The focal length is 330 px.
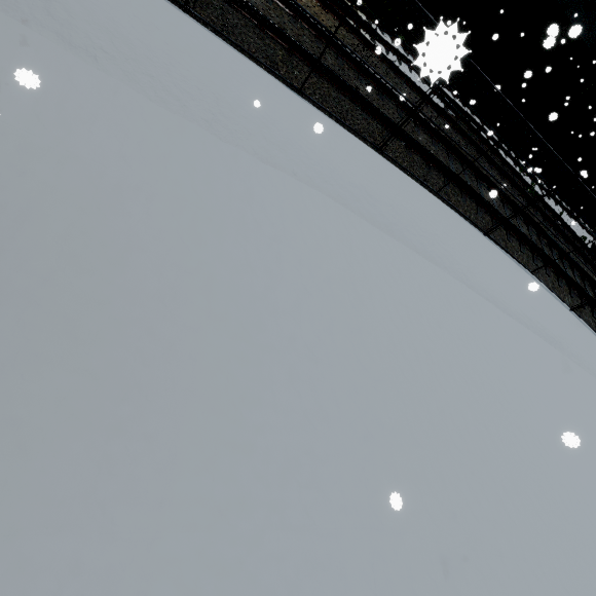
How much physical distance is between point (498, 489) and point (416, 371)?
4.90 feet

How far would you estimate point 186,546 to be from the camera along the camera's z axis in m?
1.84

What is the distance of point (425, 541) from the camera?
2.72 meters

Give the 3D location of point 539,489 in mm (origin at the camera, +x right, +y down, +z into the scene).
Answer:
(2976, 2350, 3975)

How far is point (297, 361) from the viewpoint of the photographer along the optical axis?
287 centimetres

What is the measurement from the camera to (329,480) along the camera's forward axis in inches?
98.6

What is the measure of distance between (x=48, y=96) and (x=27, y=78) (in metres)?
0.54

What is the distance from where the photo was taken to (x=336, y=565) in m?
2.23

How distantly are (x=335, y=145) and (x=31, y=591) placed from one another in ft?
20.7

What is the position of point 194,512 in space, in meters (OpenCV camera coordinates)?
(-0.60, 1.25, 1.94)

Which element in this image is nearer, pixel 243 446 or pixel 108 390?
pixel 108 390

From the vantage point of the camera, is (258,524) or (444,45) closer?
(444,45)

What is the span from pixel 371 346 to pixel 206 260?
6.27 feet

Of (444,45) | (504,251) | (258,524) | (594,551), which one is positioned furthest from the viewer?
(504,251)

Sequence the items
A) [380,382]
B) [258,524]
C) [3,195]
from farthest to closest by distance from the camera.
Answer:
[380,382], [3,195], [258,524]

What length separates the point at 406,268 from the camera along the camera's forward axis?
15.6 ft

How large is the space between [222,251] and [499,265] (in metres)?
7.41

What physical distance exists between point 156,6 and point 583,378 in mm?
10153

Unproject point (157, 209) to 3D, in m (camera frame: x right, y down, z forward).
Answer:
(-1.20, -0.77, 2.85)

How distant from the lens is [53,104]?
2787mm

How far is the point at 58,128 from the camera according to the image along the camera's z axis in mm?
2698

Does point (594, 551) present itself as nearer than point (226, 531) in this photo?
No

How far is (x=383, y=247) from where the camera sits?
4708 mm
